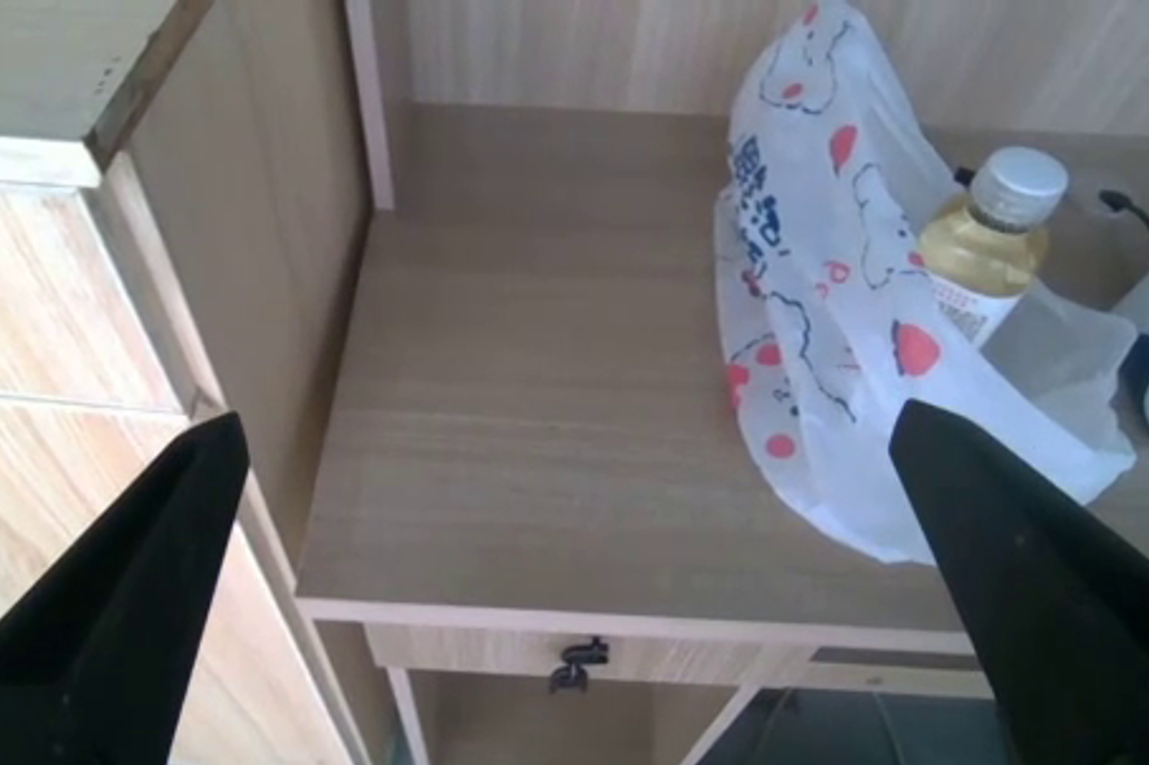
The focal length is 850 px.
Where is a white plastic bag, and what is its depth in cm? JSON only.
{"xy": [846, 345], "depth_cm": 46.2}
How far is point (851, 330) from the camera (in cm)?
45.6
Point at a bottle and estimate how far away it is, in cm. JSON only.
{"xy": [985, 239], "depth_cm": 43.5}
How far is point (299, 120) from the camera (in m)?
0.493
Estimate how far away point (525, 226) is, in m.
0.652
